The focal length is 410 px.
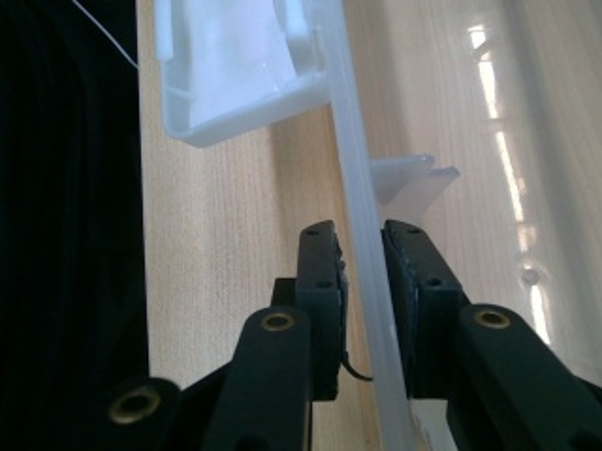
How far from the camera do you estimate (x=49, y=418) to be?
18.8 cm

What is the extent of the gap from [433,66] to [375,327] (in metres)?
0.157

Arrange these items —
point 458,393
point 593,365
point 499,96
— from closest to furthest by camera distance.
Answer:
point 458,393 → point 593,365 → point 499,96

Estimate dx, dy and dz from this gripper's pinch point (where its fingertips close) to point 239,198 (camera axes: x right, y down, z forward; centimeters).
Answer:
(-4.1, -1.8, 6.6)

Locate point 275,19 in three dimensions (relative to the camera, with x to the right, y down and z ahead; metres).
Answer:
(-0.007, -0.056, 0.111)

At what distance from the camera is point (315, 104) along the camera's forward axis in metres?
0.099

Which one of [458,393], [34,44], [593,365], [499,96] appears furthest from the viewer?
[34,44]

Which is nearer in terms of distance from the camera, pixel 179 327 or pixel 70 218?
pixel 179 327

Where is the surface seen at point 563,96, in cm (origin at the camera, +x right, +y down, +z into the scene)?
(11.8, -5.8, 17.6)

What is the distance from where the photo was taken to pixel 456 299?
65 millimetres

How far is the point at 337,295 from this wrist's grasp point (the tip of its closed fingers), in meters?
0.046

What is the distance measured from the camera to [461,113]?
178 millimetres

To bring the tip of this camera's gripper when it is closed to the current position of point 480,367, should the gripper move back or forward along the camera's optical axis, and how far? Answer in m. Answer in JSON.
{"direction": "back", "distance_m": 0.059}

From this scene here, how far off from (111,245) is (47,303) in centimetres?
3.8

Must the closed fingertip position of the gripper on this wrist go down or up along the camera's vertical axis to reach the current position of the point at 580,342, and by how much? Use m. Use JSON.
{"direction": "down", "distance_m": 0.040}

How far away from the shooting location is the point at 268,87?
99 millimetres

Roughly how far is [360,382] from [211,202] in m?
0.096

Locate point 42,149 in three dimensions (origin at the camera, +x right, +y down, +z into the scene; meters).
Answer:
(-0.119, -0.035, 0.194)

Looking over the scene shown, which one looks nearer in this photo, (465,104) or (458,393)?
(458,393)

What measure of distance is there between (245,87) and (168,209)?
90mm

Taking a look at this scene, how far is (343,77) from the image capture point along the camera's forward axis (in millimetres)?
77

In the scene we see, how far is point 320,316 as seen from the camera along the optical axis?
0.067 metres

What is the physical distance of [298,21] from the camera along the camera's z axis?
0.081 m

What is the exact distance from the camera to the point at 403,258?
7.6 centimetres

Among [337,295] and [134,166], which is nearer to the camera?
[337,295]

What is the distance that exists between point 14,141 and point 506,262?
218 millimetres

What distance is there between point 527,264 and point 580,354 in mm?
39
